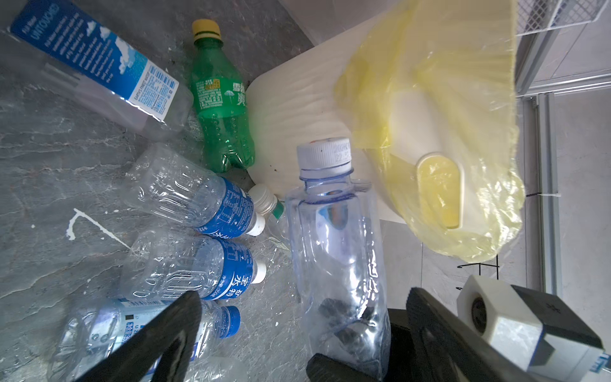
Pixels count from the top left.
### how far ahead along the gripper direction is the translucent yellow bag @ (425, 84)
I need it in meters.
approx. 0.108 meters

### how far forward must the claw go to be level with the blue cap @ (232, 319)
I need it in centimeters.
approx. 10.8 centimeters

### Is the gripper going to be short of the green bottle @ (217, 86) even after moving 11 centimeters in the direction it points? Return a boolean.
true

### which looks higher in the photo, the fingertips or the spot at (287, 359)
the fingertips

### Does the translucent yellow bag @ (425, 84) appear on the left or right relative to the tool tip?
right

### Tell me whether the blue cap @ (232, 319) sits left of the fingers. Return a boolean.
true

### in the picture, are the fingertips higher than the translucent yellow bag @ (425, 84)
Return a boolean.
false

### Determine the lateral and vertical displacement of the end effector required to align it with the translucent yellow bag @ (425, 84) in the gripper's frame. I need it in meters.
0.091 meters right and 0.077 meters up

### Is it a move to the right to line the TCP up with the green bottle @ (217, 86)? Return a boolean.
false

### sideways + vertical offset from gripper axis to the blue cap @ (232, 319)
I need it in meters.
0.090 meters left and 0.179 meters down

